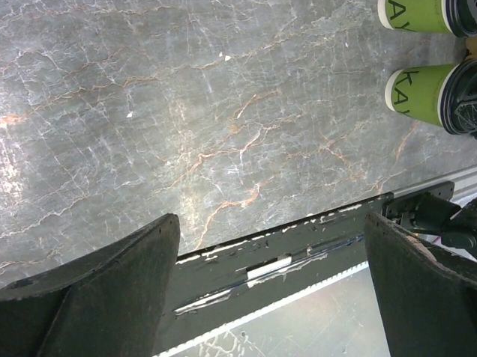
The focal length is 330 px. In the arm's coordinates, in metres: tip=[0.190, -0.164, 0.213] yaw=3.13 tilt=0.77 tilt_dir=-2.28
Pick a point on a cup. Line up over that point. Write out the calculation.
Cup: at (462, 16)
Going straight down, the gripper lands at: (158, 141)
Error right in the picture ≈ 0.287 m
Error up in the picture ≈ 0.117 m
Picture right, in the arm's axes = (cos(yaw), sin(yaw)) = (cos(3.13), sin(3.13)) = (-1.000, 0.012)
Picture up, in the arm's axes = (-sin(yaw), cos(yaw)) = (-0.012, -1.000)
Move = error right * picture right + error up * picture up = 0.287 * (-1.000, 0.012) + 0.117 * (-0.012, -1.000) = (-0.288, -0.114) m
Target = tip + move = (0.190, -0.164) + (-0.288, -0.114) = (-0.098, -0.278) m
Length of the move = sqrt((-0.288)^2 + (-0.114)^2) = 0.310 m
Lined up before the move (within 0.02 m)? 0.310 >= 0.02, so no
